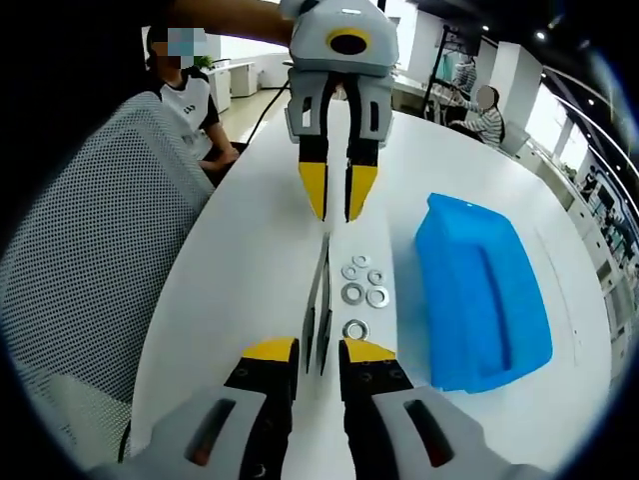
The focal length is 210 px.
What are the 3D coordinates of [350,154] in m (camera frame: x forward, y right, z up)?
(0.149, 0.023, 0.068)

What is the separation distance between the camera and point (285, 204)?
221mm

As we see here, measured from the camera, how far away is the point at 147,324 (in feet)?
0.489

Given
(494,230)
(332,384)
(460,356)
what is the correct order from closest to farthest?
(460,356)
(332,384)
(494,230)

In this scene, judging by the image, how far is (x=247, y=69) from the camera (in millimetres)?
2568

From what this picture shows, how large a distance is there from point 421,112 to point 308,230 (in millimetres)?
2155

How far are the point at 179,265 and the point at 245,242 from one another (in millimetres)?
69

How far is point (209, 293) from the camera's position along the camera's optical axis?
0.496 ft

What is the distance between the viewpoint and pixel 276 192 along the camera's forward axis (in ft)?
0.762

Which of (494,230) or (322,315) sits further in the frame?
(494,230)

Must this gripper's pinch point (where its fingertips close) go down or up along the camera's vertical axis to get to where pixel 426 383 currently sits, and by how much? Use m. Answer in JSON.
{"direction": "down", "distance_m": 0.043}

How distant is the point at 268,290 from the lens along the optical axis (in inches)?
6.27

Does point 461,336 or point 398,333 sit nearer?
point 461,336

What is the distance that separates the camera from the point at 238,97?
119.47 inches

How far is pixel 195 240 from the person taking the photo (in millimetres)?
181

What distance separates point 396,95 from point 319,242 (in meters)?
2.839

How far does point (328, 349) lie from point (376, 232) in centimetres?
12.3

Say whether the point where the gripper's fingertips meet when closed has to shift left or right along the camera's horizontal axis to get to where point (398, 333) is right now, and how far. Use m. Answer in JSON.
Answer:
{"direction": "right", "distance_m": 0.056}

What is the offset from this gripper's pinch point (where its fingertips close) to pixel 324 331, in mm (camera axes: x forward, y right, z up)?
(17, -1, -1)

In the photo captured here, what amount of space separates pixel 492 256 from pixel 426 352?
150 millimetres

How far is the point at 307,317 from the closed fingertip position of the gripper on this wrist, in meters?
0.029

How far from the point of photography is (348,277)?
172mm

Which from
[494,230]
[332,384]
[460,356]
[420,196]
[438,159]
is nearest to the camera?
[460,356]

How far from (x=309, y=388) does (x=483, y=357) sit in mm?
154

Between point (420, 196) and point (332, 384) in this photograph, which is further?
point (420, 196)

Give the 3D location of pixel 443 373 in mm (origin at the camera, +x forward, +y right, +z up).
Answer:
(106, 84, -88)

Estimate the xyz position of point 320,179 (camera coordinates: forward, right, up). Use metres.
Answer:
(0.154, 0.000, 0.049)
